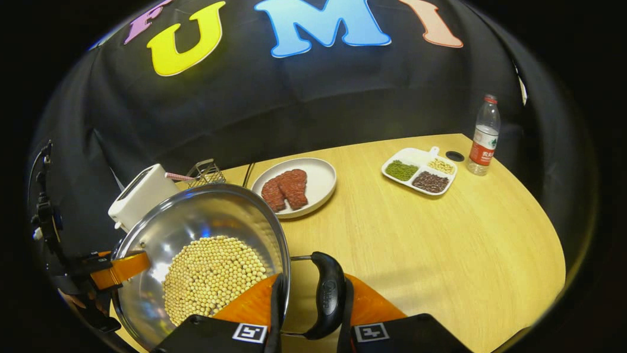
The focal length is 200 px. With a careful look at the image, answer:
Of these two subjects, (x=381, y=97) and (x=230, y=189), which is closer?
(x=230, y=189)

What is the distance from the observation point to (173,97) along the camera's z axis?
1.579 feet

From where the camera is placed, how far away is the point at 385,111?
542 mm

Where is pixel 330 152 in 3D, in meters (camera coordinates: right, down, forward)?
(0.052, -0.086, 0.590)

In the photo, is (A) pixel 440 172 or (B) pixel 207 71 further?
(B) pixel 207 71

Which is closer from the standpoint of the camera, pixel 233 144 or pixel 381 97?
pixel 381 97

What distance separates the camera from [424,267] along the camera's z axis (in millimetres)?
219

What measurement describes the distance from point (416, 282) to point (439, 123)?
0.596m

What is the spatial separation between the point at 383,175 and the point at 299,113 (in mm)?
323

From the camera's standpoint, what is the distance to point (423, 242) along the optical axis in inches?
10.13

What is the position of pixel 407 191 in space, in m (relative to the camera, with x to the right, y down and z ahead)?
(0.198, 0.032, 0.368)

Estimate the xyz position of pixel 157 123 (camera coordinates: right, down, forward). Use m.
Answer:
(-0.589, -0.252, 0.521)

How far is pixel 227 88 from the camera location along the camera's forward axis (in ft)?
1.626

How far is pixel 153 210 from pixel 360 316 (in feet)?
0.980

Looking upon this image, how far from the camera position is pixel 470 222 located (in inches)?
9.97

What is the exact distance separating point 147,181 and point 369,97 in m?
0.684

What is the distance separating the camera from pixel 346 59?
0.449m

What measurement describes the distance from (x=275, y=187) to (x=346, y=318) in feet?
1.283

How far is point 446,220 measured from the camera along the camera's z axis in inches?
10.92

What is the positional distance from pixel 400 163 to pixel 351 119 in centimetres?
22.7

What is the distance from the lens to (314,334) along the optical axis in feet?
0.238

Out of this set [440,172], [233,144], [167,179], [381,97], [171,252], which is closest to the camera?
[171,252]

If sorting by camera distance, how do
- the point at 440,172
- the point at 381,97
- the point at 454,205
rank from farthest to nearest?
the point at 381,97 > the point at 440,172 > the point at 454,205
